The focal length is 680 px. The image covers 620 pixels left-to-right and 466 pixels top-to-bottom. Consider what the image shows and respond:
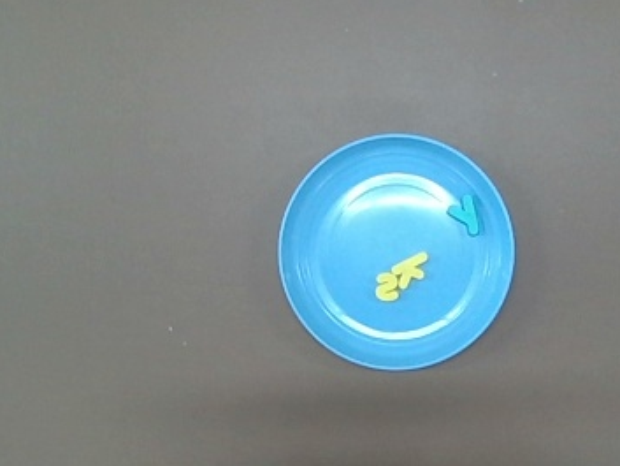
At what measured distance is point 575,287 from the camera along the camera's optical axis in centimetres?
56.8

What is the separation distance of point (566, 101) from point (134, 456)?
19.52 inches

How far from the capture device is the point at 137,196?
623 millimetres

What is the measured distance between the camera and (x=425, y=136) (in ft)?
1.928

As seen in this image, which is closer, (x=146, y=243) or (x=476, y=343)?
(x=476, y=343)

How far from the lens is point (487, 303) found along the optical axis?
56.4 cm

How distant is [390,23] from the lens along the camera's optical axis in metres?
0.591

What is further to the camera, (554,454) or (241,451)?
(241,451)

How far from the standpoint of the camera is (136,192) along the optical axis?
0.623 metres

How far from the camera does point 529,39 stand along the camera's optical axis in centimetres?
57.4

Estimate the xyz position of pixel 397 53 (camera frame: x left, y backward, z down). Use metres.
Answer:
(-0.076, -0.590, -0.153)

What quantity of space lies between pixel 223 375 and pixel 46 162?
246mm

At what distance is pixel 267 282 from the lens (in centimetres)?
60.7

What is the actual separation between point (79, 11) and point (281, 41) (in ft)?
0.591

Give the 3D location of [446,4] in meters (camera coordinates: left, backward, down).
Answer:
(-0.118, -0.585, -0.195)

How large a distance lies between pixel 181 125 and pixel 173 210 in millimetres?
74

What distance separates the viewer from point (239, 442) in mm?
611

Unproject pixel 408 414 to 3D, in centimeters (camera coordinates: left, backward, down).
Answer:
(-8.7, -58.9, 16.0)

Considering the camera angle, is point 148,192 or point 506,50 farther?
point 148,192

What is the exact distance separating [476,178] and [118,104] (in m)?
0.319

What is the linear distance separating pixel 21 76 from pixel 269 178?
0.781ft
